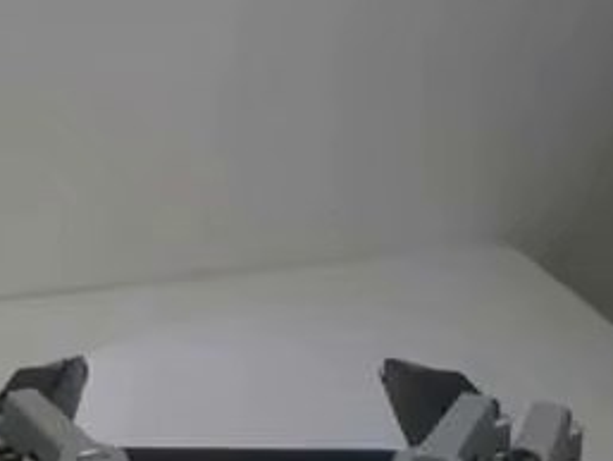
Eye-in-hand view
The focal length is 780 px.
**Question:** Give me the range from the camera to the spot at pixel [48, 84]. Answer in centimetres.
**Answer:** 63.8 centimeters

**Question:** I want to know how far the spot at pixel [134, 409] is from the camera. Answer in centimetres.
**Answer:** 48.7 centimeters

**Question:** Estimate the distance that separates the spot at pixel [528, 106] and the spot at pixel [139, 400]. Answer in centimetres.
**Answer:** 43.0 centimeters

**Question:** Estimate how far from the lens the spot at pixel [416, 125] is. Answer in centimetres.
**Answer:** 70.3 centimeters

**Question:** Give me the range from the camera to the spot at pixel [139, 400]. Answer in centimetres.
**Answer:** 49.9 centimeters

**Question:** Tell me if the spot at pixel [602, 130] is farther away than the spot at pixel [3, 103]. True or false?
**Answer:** true

